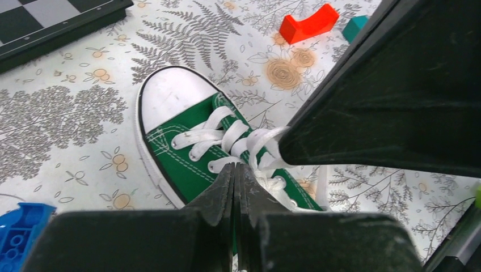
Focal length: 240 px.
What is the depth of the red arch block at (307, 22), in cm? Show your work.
Actual size ≈ 8.2 cm
Opposite edges: (279, 32), (337, 13)
Size in pixels = √((337 - 279)² + (32 - 13)²) = 61 px
Depth = focal length × actual size / size in pixels = 240 × 8.2 / 61 = 32.3 cm
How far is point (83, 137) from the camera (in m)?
0.213
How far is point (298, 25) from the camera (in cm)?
29.5
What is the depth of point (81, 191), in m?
0.195
